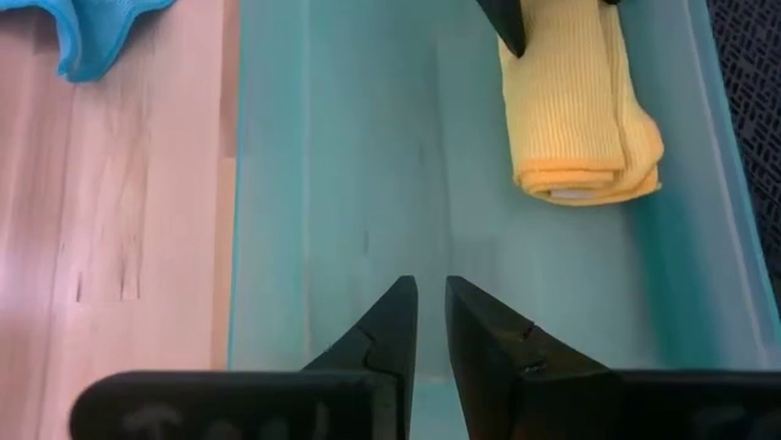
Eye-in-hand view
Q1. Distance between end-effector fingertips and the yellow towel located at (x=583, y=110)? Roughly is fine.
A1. ~13cm

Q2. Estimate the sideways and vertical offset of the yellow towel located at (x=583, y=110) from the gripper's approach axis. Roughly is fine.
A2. right 8cm and up 4cm

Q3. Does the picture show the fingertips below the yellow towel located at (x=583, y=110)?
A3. yes

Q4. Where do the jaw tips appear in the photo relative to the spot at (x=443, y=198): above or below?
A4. below

